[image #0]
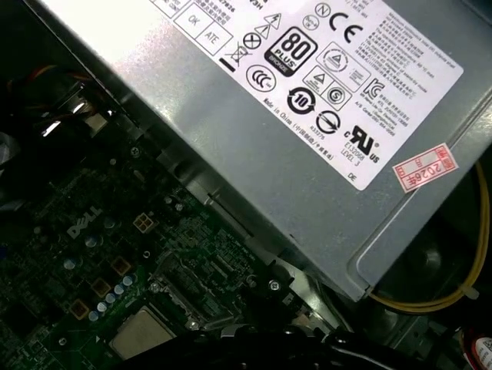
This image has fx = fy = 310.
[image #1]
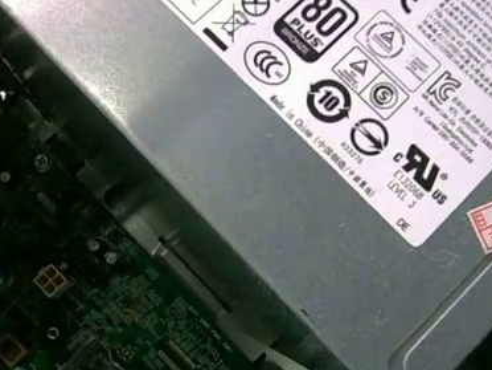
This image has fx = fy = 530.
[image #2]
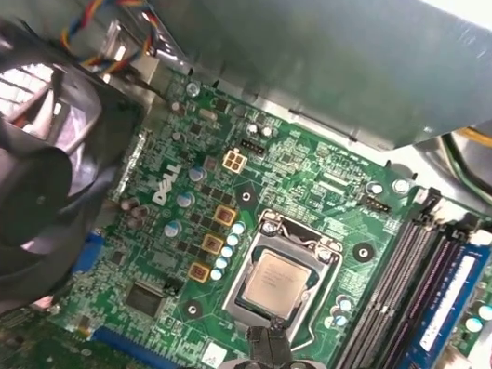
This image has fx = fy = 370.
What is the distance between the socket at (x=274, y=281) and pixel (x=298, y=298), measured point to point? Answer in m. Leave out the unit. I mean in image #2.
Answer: 0.017
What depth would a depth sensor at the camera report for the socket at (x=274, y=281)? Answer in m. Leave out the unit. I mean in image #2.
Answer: 0.210
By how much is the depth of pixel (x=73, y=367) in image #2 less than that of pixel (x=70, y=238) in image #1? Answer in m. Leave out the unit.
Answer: 0.033
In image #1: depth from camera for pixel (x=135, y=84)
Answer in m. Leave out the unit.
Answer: 0.081
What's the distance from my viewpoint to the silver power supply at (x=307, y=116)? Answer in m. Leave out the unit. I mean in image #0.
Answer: 0.073
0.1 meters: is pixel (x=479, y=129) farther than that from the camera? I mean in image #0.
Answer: No
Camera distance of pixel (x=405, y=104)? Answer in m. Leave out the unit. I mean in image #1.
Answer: 0.084
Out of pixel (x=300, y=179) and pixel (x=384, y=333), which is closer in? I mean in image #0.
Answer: pixel (x=300, y=179)
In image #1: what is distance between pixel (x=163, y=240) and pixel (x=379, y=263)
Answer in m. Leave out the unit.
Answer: 0.154
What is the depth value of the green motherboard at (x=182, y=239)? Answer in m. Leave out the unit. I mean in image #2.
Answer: 0.220
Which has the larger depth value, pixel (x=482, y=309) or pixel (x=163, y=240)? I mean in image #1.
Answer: pixel (x=163, y=240)
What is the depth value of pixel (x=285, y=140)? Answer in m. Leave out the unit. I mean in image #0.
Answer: 0.072
